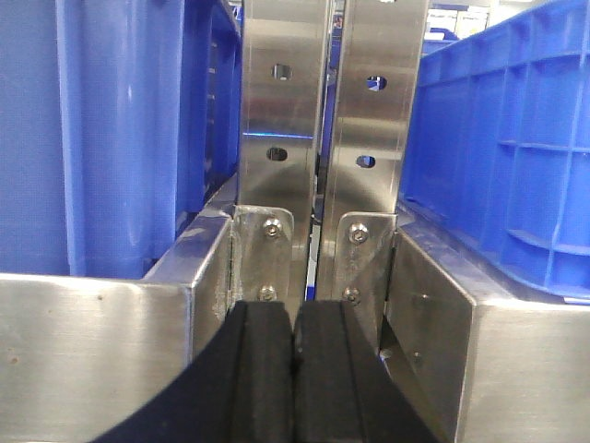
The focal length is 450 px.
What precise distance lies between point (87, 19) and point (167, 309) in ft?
0.433

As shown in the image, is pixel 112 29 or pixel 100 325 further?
pixel 112 29

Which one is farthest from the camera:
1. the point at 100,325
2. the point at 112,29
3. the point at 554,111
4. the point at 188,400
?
the point at 554,111

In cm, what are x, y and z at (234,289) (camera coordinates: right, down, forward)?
(-3.7, 6.4, 33.1)

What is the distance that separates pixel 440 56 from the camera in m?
0.429

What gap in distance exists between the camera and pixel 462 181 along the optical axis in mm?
356

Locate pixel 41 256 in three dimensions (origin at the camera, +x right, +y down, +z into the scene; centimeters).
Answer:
(-12.2, 2.8, 23.1)

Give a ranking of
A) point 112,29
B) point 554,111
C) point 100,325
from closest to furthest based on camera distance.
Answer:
point 100,325 → point 112,29 → point 554,111

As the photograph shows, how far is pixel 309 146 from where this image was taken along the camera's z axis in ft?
0.882

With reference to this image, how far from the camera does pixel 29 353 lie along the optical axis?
0.188m

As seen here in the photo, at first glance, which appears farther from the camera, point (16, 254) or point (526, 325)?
point (16, 254)

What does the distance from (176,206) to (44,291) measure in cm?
8.0

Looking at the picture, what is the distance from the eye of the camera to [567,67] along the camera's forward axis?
241 millimetres

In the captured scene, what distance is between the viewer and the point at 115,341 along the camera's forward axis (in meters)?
0.178

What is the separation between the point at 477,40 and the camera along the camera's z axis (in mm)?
333

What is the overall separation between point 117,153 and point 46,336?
0.086 m

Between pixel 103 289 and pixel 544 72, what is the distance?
253 mm

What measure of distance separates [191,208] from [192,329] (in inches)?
3.98

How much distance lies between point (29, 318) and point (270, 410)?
0.486ft

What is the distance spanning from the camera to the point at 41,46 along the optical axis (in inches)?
8.14

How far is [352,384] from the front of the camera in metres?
0.081

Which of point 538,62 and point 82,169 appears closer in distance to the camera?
point 82,169

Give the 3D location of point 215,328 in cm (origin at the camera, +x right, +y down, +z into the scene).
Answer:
(-4.0, 7.3, 26.4)
